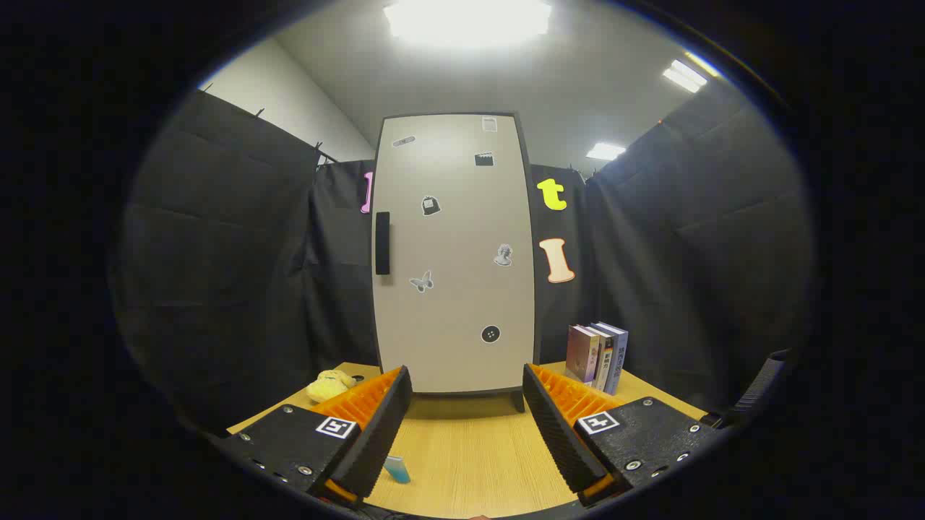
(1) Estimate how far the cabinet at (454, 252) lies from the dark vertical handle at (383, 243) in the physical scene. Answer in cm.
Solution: 15.9 cm
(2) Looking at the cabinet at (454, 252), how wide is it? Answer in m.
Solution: 0.351 m
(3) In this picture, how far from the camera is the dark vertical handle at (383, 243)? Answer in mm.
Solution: 489 mm
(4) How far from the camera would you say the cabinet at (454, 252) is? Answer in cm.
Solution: 50.3 cm
